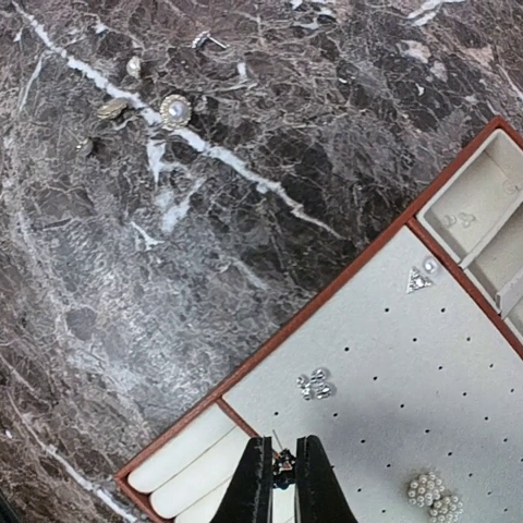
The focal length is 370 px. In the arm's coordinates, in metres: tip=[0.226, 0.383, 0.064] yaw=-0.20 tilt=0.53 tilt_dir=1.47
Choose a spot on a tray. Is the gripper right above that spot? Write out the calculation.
Tray: at (466, 372)
Spot straight below the gripper: (288, 420)
Gap right in the image ≈ 0.063 m
Gap up in the image ≈ 0.015 m
Image right, in the arm's axes = (cos(yaw), sin(yaw)) = (cos(-0.20), sin(-0.20)) = (0.980, -0.199)
Image up, in the arm's axes = (-sin(yaw), cos(yaw)) = (0.199, 0.980)
Move = gap right * image right + gap up * image up = 0.063 * (0.980, -0.199) + 0.015 * (0.199, 0.980) = (0.065, 0.002) m
Goal = tip + move = (0.226, 0.383) + (0.065, 0.002) = (0.291, 0.385) m
Length of the move = sqrt(0.065^2 + 0.002^2) = 0.065 m
Lined up (within 0.02 m)? 0.065 >= 0.02, so no
